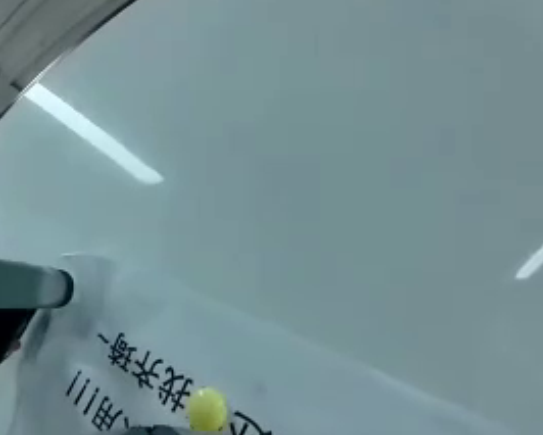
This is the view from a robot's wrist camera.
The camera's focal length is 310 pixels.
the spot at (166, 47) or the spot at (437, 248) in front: the spot at (437, 248)
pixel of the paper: (117, 374)
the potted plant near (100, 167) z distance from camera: not in this picture
